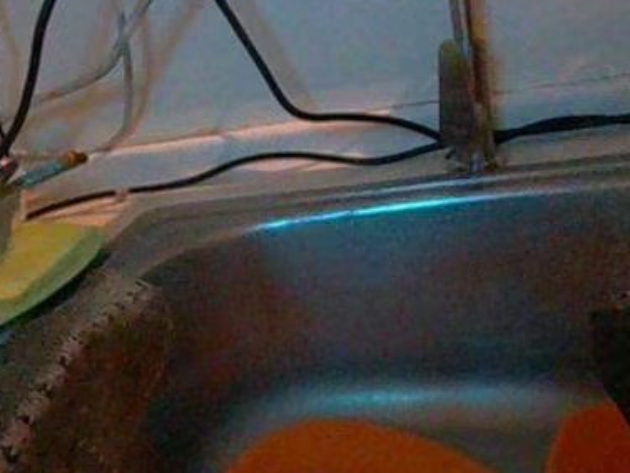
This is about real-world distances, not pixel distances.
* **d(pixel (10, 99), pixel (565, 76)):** 446mm
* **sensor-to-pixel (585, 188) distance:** 428mm
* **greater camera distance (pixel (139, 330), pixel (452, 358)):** Pixel (452, 358)
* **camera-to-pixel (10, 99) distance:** 566mm
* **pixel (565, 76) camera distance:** 501mm
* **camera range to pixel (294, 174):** 544mm
